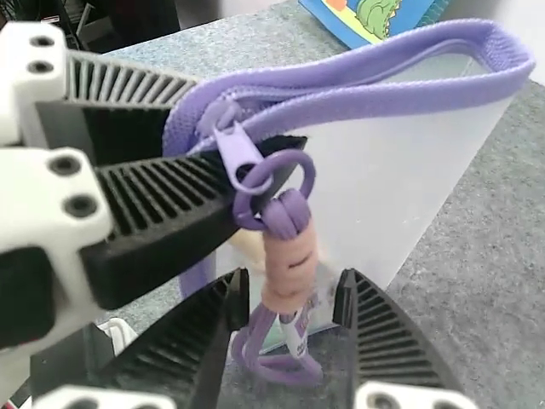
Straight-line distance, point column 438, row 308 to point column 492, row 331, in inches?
Close to 1.5 inches.
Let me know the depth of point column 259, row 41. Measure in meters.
I'd estimate 0.542 meters.
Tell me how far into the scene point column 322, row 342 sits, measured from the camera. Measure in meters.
The camera is 0.277 meters from point column 322, row 342.
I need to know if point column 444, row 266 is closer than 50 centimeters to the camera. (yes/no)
yes
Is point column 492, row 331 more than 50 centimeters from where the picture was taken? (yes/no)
no
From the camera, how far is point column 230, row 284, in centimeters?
Roughly 12.6 centimeters.
